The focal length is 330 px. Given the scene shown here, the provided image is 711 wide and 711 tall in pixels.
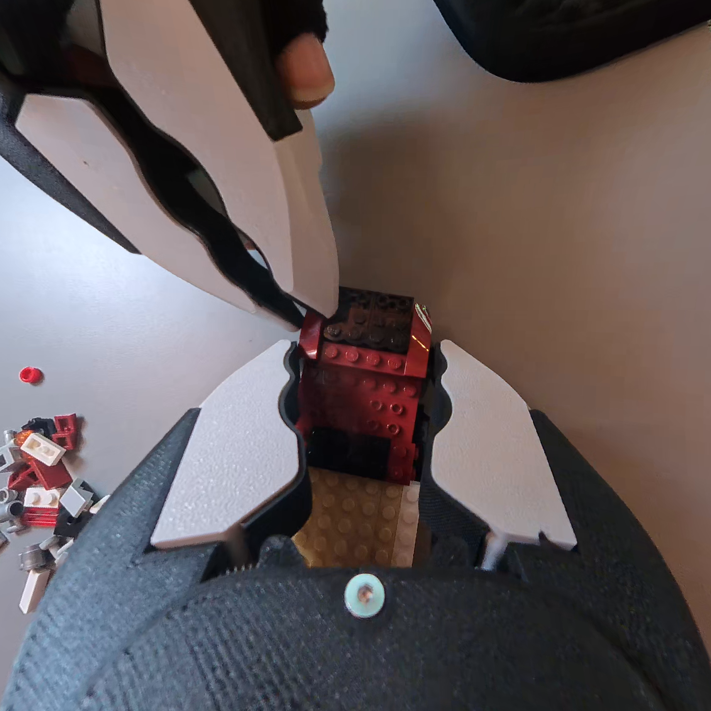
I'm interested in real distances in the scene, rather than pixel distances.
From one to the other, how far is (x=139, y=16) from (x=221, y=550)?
10.8 cm

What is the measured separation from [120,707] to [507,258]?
0.189m

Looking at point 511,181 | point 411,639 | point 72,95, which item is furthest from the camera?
point 511,181

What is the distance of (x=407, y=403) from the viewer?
128mm

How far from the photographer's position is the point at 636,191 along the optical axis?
0.556 ft

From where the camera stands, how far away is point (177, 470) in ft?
0.243

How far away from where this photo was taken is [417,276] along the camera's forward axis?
169mm

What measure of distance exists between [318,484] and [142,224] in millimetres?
107

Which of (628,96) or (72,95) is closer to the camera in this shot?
(72,95)

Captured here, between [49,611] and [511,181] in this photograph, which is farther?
[511,181]

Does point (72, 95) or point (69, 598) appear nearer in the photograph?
point (69, 598)

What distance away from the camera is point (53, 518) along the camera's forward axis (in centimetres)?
15.5

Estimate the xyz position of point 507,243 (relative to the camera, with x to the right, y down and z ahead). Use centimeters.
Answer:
(7.8, -5.7, 16.9)

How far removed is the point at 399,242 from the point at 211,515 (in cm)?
15.0

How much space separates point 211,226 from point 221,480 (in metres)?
0.079

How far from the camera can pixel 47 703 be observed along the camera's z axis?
0.042 metres

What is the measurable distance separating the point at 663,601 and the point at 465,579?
3.2 centimetres

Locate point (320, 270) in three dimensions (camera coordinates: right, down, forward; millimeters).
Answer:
(-11, -27, 108)

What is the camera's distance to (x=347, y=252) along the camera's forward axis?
175 mm

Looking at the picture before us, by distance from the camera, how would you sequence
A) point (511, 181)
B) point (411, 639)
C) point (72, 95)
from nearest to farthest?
point (411, 639), point (72, 95), point (511, 181)

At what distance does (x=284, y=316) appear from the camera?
122 millimetres

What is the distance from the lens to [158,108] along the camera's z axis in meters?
0.083

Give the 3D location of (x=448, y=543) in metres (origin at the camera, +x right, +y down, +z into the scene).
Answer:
(0.017, 0.034, 0.058)
